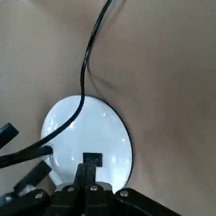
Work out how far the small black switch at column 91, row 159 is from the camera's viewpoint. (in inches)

Approximately 9 in

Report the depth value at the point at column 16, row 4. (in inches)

Approximately 12 in

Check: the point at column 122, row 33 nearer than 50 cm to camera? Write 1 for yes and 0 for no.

1

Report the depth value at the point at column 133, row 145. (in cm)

Approximately 21 cm

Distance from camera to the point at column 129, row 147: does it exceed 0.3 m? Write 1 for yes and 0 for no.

0

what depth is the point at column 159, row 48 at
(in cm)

Approximately 19 cm

